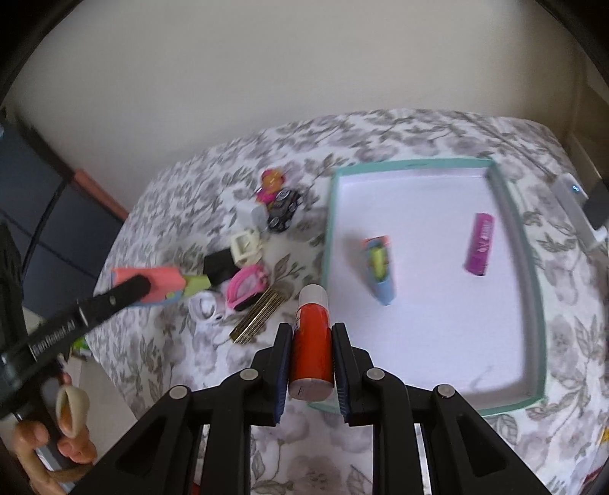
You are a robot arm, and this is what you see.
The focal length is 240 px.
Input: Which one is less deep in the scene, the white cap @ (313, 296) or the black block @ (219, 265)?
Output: the white cap
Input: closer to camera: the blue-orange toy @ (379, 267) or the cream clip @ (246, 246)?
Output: the blue-orange toy
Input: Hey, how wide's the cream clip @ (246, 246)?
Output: 43 mm
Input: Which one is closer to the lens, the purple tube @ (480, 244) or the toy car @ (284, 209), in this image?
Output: the purple tube
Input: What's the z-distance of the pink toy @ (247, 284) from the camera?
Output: 310 mm
